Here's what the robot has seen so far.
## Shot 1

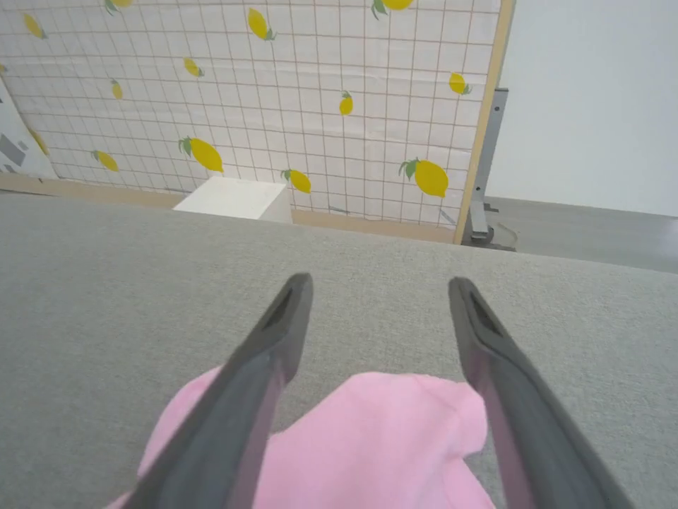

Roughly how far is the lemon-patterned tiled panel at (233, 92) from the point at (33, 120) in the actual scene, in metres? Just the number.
0.675

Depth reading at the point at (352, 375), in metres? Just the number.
0.217

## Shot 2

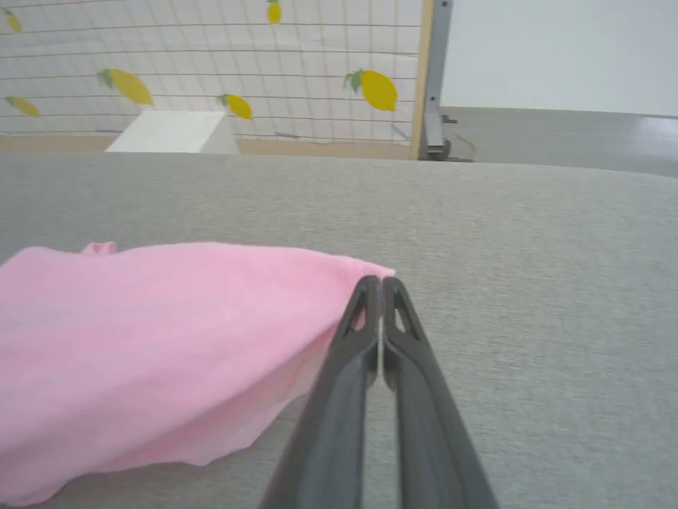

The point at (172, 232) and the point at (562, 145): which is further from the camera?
point at (562, 145)

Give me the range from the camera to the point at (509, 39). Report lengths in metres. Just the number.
0.794

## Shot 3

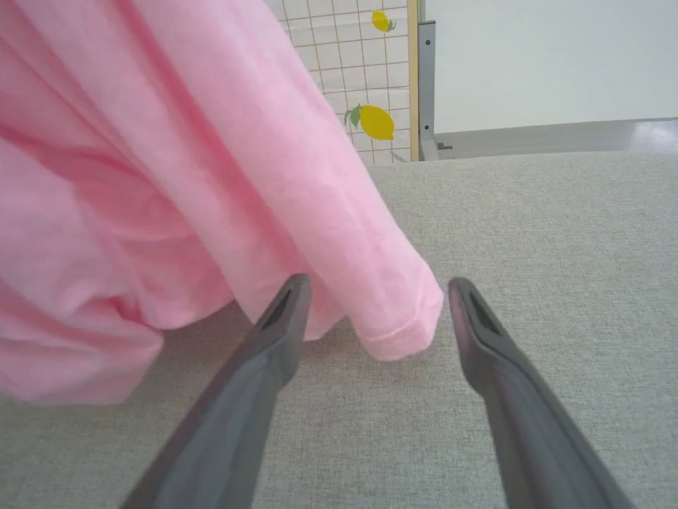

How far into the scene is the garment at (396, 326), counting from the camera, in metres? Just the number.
0.162

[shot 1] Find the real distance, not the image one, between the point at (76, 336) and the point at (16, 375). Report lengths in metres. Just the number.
0.042

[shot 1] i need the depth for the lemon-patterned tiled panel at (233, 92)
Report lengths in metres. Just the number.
0.827

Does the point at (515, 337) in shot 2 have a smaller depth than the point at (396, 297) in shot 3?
Nope

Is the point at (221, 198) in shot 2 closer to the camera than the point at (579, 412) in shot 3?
Nope

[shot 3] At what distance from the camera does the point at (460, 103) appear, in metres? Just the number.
0.958

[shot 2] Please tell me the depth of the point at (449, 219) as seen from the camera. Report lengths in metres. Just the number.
0.285

